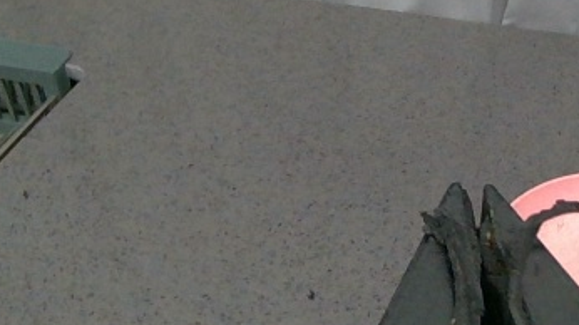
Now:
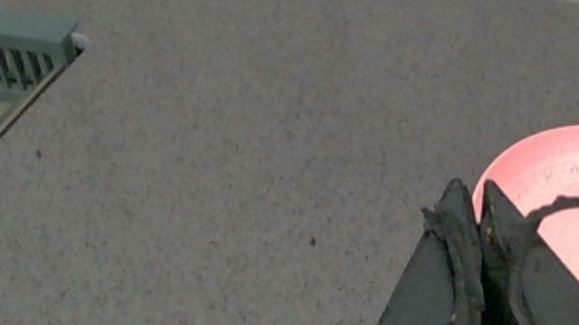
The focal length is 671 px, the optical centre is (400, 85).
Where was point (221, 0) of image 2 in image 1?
[221, 30]
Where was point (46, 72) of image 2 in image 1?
[38, 104]
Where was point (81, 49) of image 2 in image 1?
[75, 80]
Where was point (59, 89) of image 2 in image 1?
[50, 124]
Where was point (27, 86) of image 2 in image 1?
[19, 117]
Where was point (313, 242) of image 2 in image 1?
[312, 296]
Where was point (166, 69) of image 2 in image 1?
[162, 104]
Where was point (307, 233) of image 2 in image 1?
[305, 286]
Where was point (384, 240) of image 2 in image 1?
[387, 295]
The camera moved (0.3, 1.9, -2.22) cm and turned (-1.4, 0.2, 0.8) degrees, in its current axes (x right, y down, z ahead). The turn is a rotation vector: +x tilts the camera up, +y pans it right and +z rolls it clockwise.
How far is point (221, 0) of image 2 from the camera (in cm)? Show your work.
Same point in image 1: (221, 30)
Lens distortion: small
With the camera's turn undone = (221, 30) rotated by (1.4, -0.2, -0.8) degrees = (217, 16)
Disparity in y = 16 - 0 = 16 px
Pixels from centre = 16 - 85 = -69 px
Depth = (focal length × move down - pixels from centre × move ahead) / disparity = (671 × 1.9 - (-69) × (-2.22)) / 16 = (1274.9 - 153.18) / 16 = 1121.72 / 16 = 70.1 cm
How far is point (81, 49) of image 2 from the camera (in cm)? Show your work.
Same point in image 1: (75, 80)
Lens distortion: small
With the camera's turn undone = (75, 80) rotated by (1.4, -0.2, -0.8) degrees = (72, 68)
Disparity in y = 68 - 49 = 19 px
Pixels from centre = 68 - 85 = -17 px
Depth = (focal length × move down - pixels from centre × move ahead) / disparity = (671 × 1.9 - (-17) × (-2.22)) / 19 = (1274.9 - 37.74) / 19 = 1237.16 / 19 = 65.1 cm
